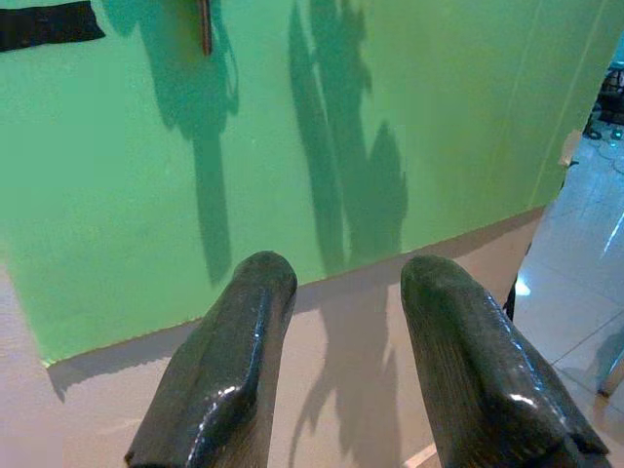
1. Distance from camera: which is greater, the spot at column 114, row 58 or the spot at column 74, row 347?
The spot at column 74, row 347.
2. Let me know how far beyond the spot at column 13, row 53 the spot at column 281, row 152 sits along the viewing direction.
94 millimeters.
3. the depth at the spot at column 194, row 127?
222 millimeters.
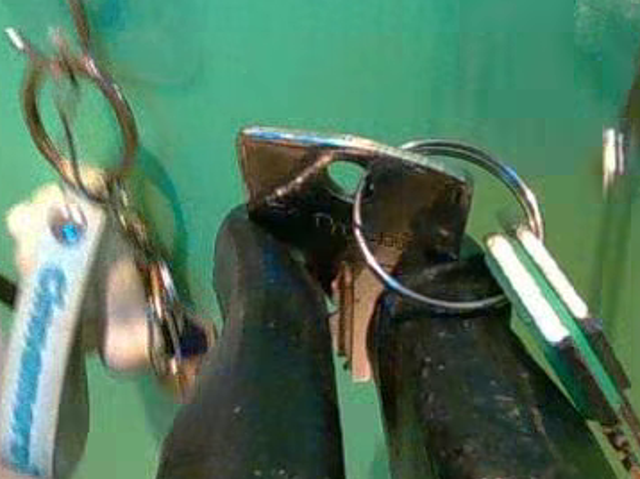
4. Distance from camera: which is greater, the spot at column 20, row 70 or the spot at column 580, row 442?
The spot at column 20, row 70.
5. Let me know how far beyond the spot at column 417, row 299 the spot at column 565, row 59 sits along the viewing direction.
21 millimeters.
6. the depth at the spot at column 118, row 136?
151 millimeters.
